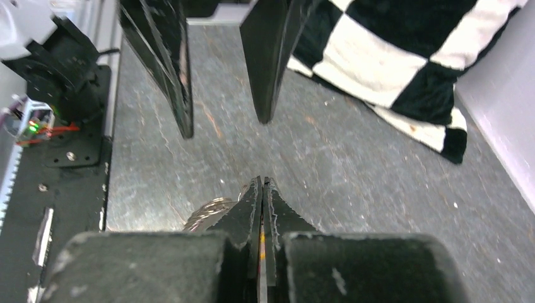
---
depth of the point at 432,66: 0.445 meters
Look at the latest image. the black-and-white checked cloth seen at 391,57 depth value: 0.450 meters
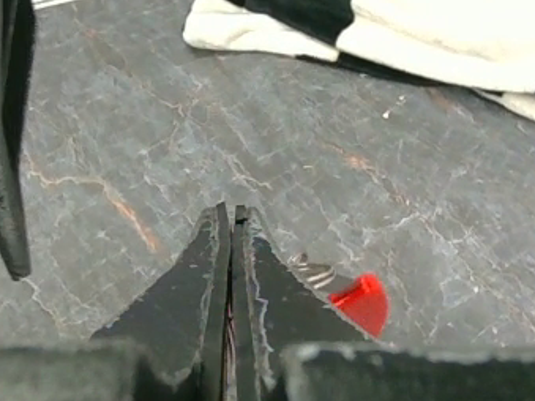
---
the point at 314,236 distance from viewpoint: 0.492 meters
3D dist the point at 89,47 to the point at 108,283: 0.234 meters
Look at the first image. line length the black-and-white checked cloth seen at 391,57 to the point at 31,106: 0.587 meters
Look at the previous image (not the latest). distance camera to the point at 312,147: 0.475 meters
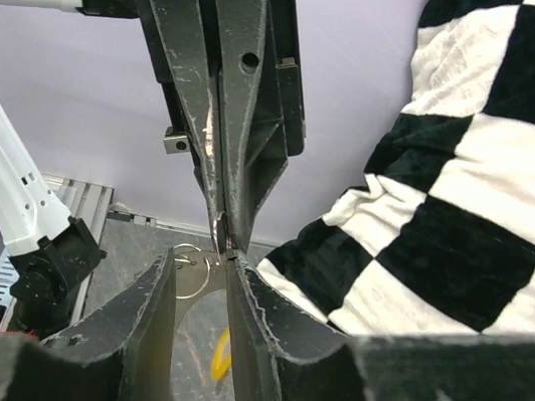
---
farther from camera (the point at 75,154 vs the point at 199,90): the point at 75,154
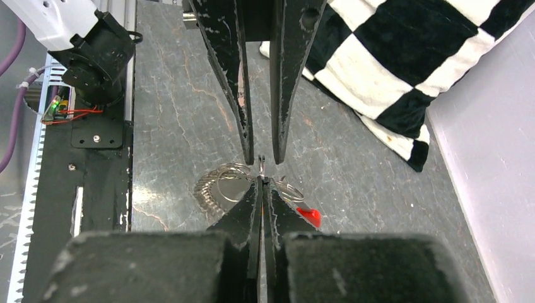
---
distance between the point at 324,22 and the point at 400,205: 0.414 meters
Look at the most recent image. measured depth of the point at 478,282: 0.574 meters
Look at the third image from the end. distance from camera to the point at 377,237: 0.492 meters
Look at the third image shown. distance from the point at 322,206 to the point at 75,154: 0.471 meters
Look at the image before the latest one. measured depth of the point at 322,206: 0.866 meters
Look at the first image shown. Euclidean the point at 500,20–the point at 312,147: 0.350 meters
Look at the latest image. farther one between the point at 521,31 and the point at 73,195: the point at 521,31
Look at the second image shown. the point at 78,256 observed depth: 0.476 meters
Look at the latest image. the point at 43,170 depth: 0.380 meters
